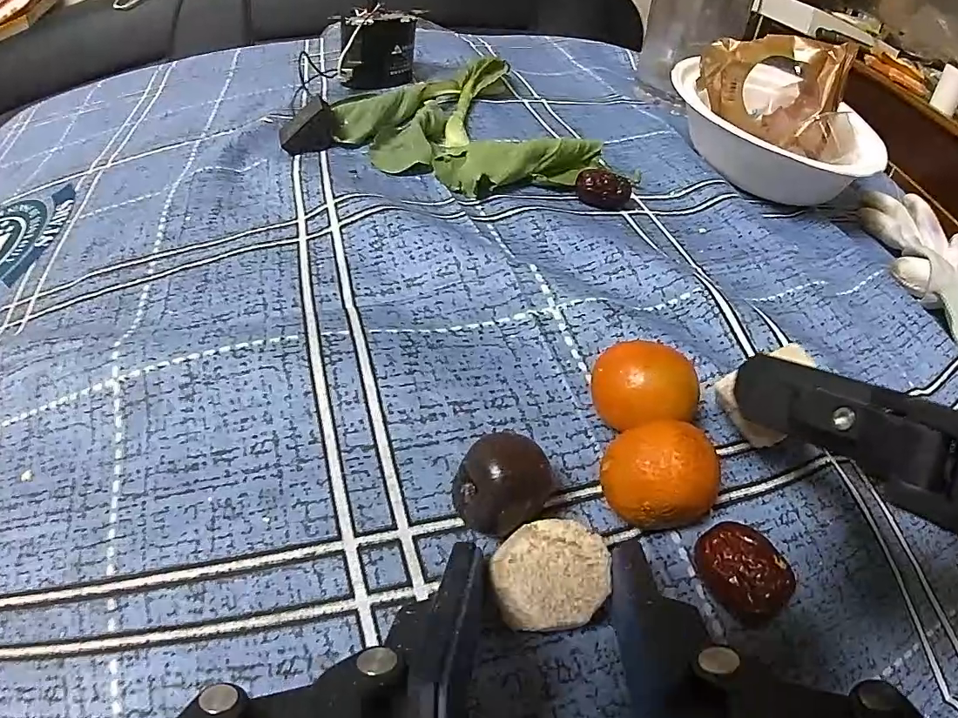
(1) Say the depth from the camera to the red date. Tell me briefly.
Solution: Maybe 126 mm.
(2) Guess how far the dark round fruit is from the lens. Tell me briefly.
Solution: Approximately 122 mm.
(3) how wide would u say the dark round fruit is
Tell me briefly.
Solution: 26 mm or so.
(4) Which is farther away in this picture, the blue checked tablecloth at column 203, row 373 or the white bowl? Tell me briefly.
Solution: The white bowl, by depth.
